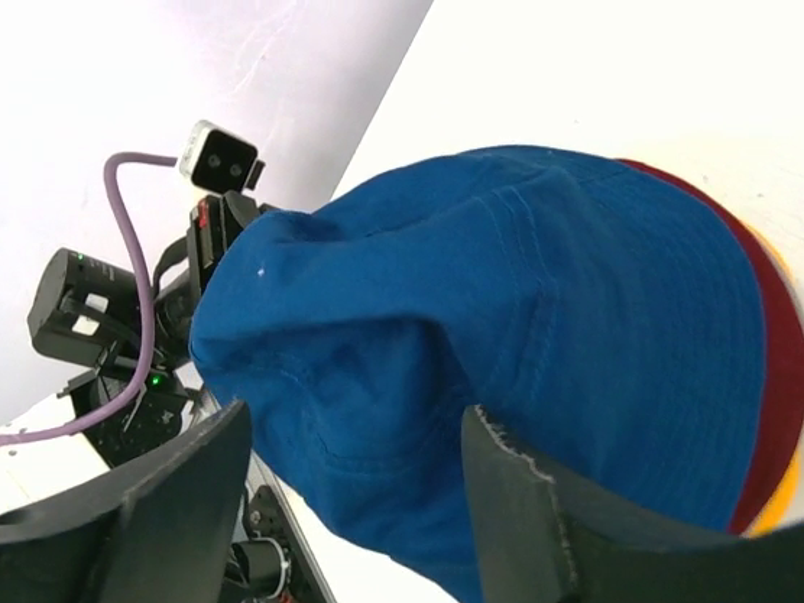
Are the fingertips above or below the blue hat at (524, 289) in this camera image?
below
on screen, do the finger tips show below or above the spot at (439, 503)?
above
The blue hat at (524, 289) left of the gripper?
no
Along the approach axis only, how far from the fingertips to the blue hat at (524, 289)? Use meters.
around 0.027 meters
